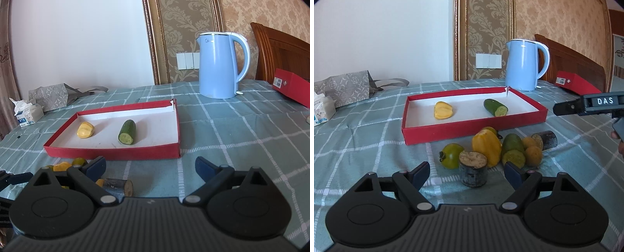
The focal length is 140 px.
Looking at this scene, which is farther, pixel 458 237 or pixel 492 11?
pixel 492 11

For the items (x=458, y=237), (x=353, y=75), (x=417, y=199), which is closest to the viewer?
(x=458, y=237)

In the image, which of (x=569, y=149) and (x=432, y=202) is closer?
(x=432, y=202)

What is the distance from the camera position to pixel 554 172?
0.584 feet

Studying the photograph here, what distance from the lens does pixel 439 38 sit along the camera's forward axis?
0.714m

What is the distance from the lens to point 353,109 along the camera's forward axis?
38.9 cm

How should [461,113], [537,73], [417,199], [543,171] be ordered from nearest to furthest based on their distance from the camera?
[417,199] → [543,171] → [461,113] → [537,73]

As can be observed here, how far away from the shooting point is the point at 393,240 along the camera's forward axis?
3.6 cm

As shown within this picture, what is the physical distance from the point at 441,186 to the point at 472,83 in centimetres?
55.9

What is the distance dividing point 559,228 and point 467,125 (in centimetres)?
21.6

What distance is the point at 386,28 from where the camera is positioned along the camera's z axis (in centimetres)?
57.4

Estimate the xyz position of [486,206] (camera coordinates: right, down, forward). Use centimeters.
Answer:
(0.9, 3.6, 6.1)

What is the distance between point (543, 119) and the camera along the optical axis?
1.018ft

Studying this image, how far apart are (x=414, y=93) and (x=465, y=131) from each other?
341 millimetres

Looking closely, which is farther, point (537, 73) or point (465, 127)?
point (537, 73)

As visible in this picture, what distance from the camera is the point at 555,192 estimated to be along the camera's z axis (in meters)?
0.065

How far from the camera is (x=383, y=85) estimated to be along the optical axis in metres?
0.593

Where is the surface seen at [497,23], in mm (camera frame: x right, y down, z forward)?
(183, -644, 692)

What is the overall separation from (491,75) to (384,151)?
2.568 feet

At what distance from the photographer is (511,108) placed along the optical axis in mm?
380

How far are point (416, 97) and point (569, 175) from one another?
1.252 feet

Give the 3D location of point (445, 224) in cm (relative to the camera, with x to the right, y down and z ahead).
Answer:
(-0.9, 3.8, 4.9)

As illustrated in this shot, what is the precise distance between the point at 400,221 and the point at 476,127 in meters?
0.217
